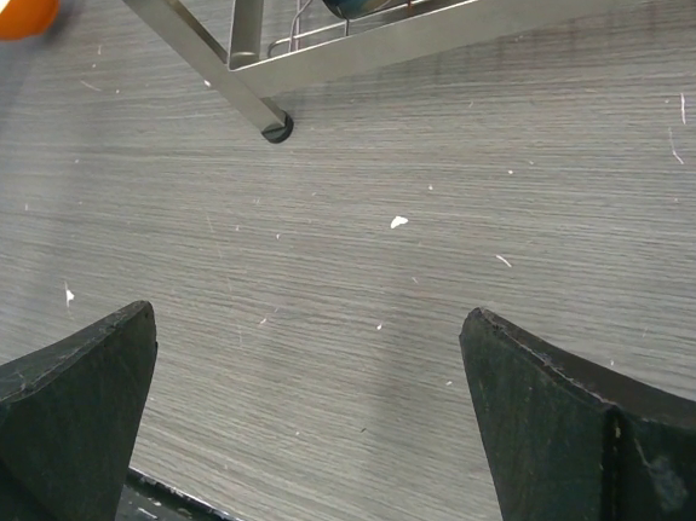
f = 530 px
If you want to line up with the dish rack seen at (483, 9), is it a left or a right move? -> right
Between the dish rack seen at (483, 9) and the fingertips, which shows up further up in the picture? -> the dish rack seen at (483, 9)
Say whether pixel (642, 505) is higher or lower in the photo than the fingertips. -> lower
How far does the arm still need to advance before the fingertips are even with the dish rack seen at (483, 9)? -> roughly 0.160 m
